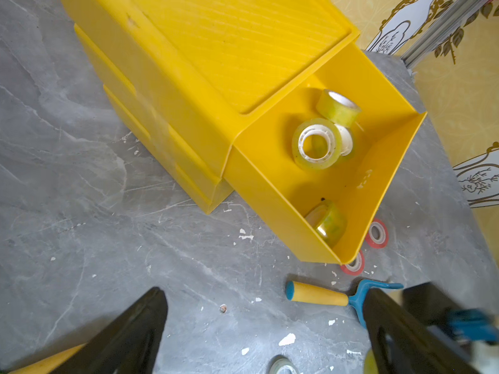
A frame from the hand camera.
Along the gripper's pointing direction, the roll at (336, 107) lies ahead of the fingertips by 6.7 in.
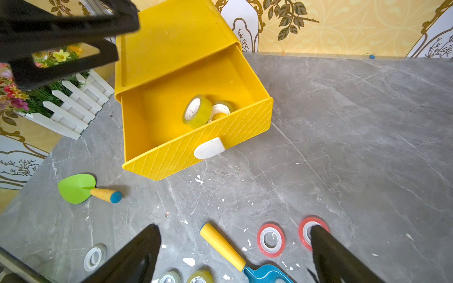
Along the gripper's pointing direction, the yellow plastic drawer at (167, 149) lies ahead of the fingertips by 3.7 in.
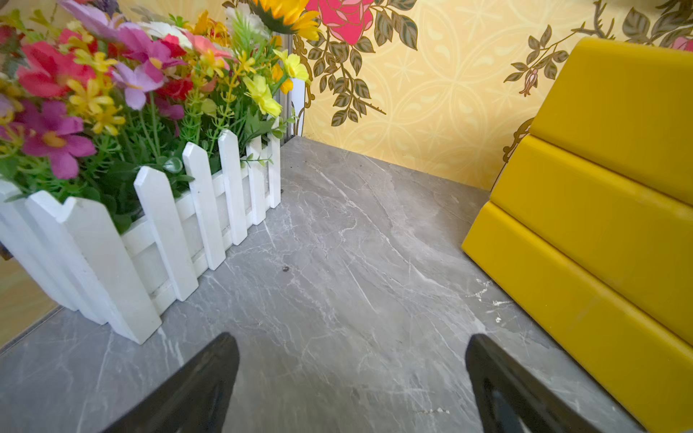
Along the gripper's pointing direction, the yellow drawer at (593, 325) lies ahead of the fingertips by 3.2 in.
